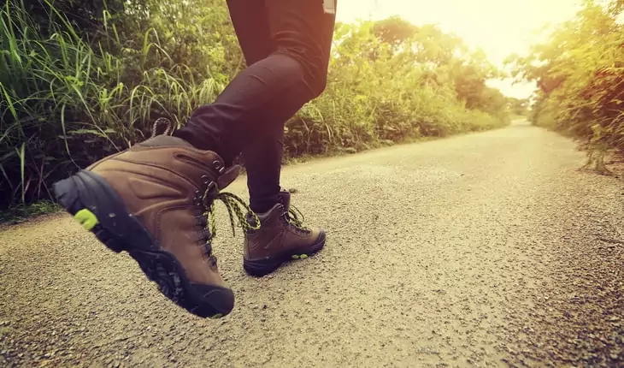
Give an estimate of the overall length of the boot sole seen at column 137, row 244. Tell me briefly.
Somewhere around 26.6 cm.

